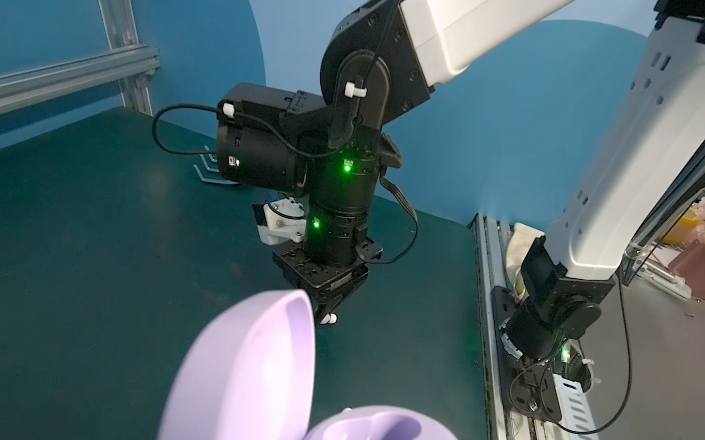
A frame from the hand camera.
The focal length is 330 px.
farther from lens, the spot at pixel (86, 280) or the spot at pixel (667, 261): spot at pixel (667, 261)
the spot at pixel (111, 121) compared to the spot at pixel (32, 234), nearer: spot at pixel (32, 234)
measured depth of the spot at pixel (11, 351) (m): 0.294
